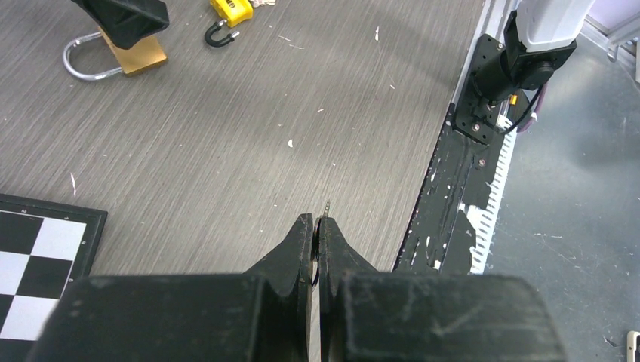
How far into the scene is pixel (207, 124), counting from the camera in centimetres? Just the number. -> 39.7
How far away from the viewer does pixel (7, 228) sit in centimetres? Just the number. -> 30.1
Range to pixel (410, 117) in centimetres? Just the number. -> 48.6
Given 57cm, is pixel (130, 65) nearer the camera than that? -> yep
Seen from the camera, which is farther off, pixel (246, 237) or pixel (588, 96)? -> pixel (588, 96)
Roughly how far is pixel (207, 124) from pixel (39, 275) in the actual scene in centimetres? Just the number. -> 22.3
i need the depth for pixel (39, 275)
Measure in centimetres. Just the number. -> 29.9
